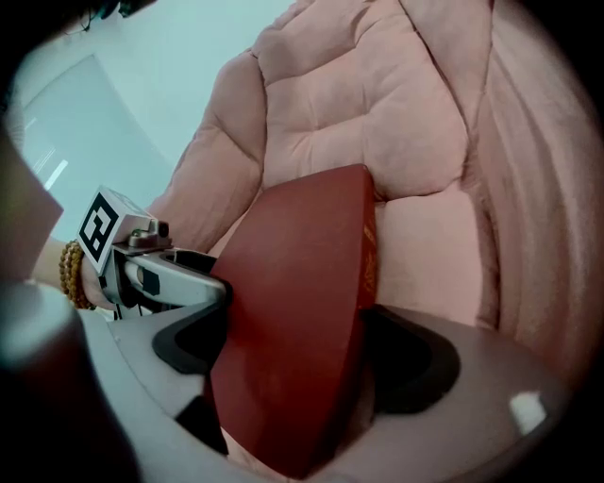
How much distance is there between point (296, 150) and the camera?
247mm

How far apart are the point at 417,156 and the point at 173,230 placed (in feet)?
1.325

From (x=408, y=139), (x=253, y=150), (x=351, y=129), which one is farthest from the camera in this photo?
(x=253, y=150)

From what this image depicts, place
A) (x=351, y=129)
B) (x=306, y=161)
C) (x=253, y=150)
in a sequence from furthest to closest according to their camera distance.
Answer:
(x=253, y=150), (x=306, y=161), (x=351, y=129)

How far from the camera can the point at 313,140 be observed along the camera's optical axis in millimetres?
230

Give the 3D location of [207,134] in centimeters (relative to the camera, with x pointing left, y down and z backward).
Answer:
(21.7, -24.7, -25.8)

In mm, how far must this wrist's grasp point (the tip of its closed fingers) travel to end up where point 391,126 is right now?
220

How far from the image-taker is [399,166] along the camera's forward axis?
12.9cm

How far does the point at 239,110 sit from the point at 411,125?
346 mm

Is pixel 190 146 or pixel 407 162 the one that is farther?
pixel 190 146

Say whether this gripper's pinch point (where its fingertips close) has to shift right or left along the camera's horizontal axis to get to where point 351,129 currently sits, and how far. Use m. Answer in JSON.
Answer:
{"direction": "right", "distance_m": 0.086}

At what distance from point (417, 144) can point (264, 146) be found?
0.986 feet

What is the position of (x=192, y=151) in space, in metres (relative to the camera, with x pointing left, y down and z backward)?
(0.251, -0.206, -0.258)

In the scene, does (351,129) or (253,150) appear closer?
(351,129)

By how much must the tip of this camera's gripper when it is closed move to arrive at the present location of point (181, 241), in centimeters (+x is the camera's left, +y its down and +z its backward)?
(22.9, -4.8, -13.3)

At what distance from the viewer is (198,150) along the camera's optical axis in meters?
0.255

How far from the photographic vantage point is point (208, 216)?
0.848ft

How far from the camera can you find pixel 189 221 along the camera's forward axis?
0.244 meters

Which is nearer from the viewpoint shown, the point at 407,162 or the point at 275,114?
the point at 407,162

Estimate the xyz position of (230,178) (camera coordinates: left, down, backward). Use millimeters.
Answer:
(145, -128, -274)

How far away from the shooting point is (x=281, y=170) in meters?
0.270

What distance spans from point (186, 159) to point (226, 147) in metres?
0.102

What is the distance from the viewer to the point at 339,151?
0.195 meters

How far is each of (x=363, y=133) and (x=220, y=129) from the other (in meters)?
0.314

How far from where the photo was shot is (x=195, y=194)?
0.248 m

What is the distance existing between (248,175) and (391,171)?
10.84 inches
